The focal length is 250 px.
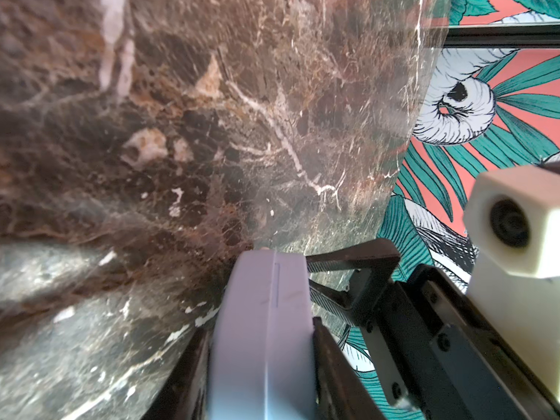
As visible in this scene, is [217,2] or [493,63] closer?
[217,2]

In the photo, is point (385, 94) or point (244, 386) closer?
point (244, 386)

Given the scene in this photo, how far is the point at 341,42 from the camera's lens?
0.18 metres

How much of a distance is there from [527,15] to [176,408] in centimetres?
80.3

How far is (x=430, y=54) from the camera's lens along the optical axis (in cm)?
47.5

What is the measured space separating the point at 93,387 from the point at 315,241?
206 mm

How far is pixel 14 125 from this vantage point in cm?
5.5

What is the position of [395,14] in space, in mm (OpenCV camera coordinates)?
(116, -186, 255)

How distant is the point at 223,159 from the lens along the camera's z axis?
11.8 centimetres

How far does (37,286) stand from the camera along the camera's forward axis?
7.0 cm

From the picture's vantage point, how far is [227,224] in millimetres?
136

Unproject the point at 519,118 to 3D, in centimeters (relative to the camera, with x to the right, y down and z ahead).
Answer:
(51.2, -18.5, 57.1)

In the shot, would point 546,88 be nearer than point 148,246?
No

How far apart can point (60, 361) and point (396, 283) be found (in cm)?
18.6

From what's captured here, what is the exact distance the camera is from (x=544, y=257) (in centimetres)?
9.7

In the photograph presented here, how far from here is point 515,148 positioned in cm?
57.4

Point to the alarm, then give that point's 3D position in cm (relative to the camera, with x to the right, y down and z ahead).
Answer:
(257,329), at (-0.9, 4.2, 9.5)

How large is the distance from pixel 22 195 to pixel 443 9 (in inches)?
24.45
